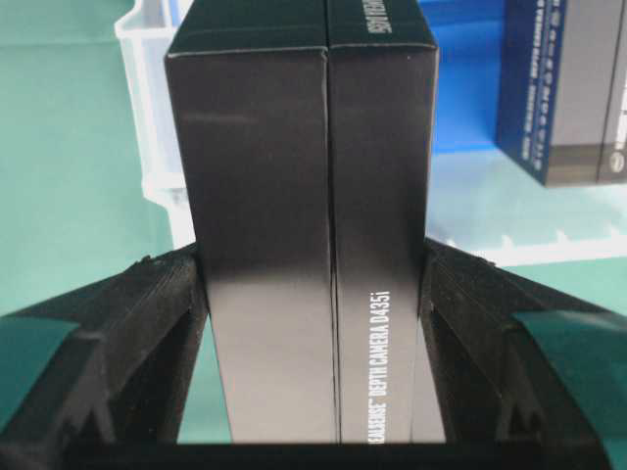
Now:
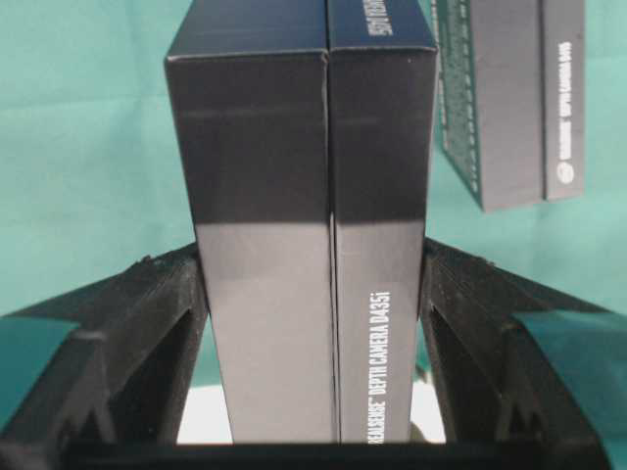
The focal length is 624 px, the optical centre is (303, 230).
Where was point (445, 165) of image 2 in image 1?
hidden
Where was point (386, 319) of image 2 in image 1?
moved
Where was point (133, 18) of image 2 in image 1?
hidden
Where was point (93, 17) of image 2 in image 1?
hidden
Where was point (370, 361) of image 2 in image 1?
moved
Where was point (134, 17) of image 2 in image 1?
hidden
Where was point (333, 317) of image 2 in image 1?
moved
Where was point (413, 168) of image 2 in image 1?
moved
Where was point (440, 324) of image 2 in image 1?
on the gripper
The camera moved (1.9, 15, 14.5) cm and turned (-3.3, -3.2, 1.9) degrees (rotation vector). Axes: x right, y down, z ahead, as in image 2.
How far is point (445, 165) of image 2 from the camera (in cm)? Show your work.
Match in image 1: hidden, so can't triangulate
Depth by eye ≈ 41.9 cm
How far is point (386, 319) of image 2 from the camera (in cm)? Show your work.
Match in image 1: it moved, so can't triangulate
Depth by eye ≈ 14.7 cm
